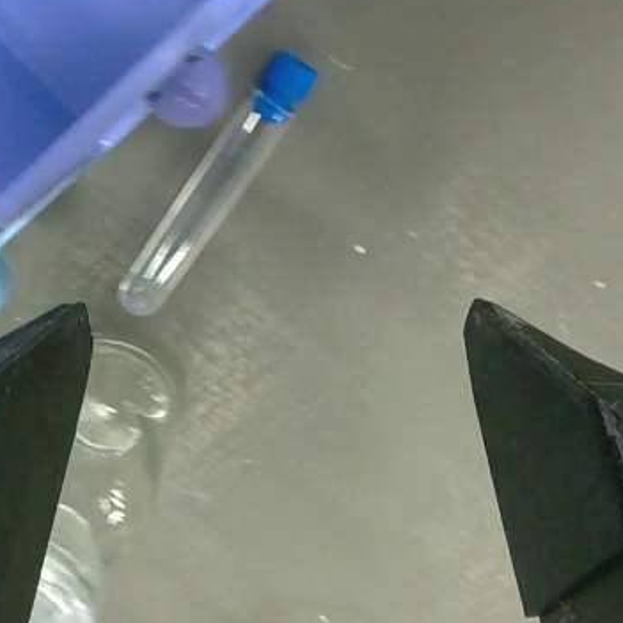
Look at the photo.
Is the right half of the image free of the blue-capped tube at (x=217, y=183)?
yes
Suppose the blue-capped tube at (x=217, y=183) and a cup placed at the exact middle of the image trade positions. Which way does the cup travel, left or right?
left
